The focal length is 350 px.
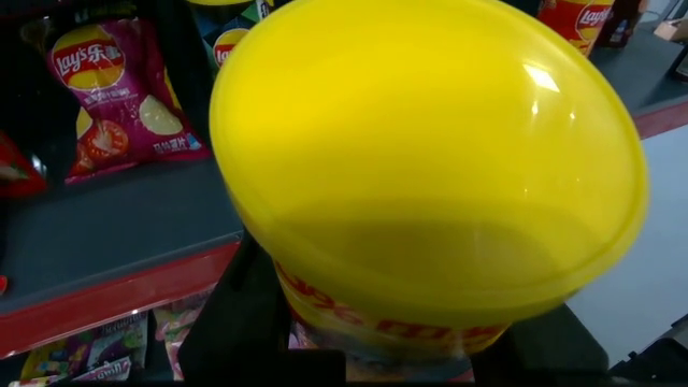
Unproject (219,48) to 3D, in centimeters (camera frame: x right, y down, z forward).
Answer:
(-11.0, -13.2, 30.4)

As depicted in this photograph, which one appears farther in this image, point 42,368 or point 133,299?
point 42,368

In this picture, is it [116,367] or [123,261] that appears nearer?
[123,261]

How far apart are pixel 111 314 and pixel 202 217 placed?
0.123m

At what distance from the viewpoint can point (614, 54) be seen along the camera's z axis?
66.4cm

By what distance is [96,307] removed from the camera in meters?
0.327

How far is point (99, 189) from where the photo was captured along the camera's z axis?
422 millimetres

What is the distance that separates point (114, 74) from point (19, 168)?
165 mm

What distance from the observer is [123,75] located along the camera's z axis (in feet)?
1.335

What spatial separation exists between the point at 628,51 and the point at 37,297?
0.976 meters

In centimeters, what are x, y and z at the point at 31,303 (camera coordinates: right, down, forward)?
(-28.3, 9.2, 31.4)

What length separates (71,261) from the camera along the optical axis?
34.3 centimetres

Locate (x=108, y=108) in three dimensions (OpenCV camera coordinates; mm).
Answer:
(-275, -107, 401)

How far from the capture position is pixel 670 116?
1.746 feet

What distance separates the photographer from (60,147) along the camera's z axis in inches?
18.19

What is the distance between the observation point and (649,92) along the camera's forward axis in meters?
0.551

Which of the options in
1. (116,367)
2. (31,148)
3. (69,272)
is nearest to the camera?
(69,272)

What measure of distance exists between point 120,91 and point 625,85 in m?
0.741

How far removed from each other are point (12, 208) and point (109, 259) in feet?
0.571

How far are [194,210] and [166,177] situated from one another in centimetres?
8.0

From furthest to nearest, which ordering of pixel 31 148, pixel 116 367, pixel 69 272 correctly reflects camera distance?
pixel 116 367
pixel 31 148
pixel 69 272

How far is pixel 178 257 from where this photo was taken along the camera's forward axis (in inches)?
13.40

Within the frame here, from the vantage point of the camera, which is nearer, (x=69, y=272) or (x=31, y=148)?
(x=69, y=272)
